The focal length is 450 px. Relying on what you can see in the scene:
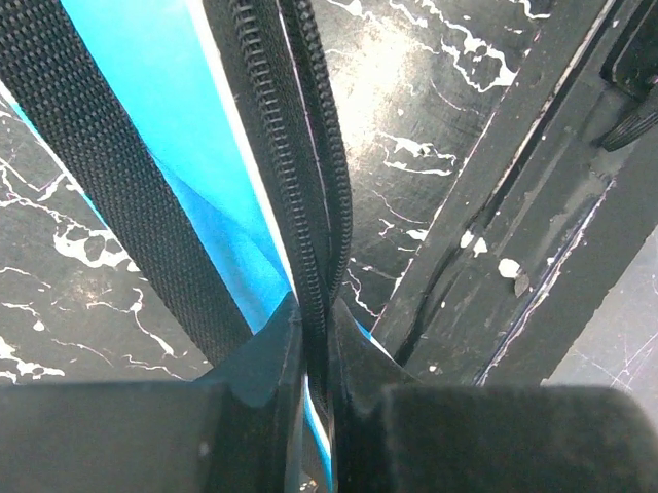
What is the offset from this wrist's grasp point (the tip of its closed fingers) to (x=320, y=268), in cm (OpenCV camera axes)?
(0.2, -1.4, -4.0)

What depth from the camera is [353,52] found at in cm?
24.2

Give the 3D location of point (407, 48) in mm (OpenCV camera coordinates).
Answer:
(43, -109, 246)

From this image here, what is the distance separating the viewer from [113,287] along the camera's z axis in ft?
0.86

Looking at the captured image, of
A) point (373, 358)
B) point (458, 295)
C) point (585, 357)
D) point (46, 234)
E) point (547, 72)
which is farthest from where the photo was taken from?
point (585, 357)

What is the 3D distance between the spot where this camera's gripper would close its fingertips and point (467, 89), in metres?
0.18

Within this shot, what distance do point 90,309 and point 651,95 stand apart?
0.37 meters

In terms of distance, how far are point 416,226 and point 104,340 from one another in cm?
20.8

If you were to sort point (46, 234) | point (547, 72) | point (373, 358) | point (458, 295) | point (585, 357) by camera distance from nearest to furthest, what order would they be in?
point (373, 358) < point (46, 234) < point (547, 72) < point (458, 295) < point (585, 357)

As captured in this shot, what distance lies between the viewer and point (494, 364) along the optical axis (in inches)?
13.15

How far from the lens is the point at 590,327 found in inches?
13.39

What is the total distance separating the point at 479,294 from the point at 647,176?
13.7 cm

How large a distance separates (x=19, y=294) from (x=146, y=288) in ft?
0.23

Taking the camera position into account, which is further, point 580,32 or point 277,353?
point 580,32

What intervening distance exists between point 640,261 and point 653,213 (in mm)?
37

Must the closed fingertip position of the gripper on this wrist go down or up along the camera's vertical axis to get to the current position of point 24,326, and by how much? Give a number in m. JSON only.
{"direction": "down", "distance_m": 0.028}

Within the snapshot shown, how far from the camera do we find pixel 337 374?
0.08 metres

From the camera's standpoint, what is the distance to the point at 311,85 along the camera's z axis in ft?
0.31

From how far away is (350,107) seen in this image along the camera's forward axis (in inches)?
9.87

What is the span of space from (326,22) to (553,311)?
25.2 cm

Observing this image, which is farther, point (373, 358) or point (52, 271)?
point (52, 271)

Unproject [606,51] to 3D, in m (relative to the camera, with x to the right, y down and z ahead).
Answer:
(0.167, -0.118, 0.270)

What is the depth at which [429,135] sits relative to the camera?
26.6 centimetres

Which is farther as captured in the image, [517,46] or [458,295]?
[458,295]

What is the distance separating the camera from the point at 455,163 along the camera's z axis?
0.902 feet

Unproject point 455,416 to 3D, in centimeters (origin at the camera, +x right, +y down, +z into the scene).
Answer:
(0.9, 1.2, 3.2)

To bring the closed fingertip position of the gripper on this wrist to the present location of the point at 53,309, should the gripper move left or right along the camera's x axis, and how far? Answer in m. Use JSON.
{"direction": "left", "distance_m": 0.159}
